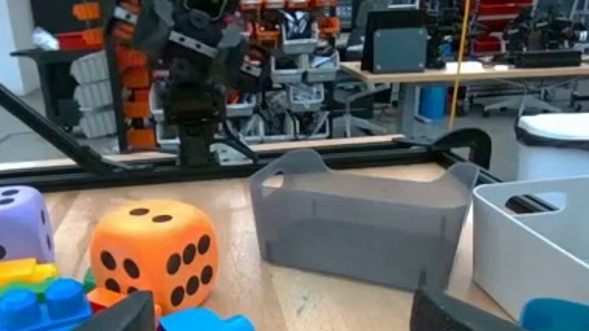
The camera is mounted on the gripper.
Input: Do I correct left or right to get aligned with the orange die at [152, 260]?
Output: Left.
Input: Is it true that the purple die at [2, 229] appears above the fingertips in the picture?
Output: Yes.
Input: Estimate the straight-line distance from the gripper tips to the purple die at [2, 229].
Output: 15.9 in.
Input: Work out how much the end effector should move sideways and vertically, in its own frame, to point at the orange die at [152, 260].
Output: 2.8 in to the left; 4.0 in down.
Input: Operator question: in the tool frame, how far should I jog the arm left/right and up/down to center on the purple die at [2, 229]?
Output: 8.6 in to the left; 4.2 in down.
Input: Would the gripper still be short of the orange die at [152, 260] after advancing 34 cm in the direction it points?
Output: No.
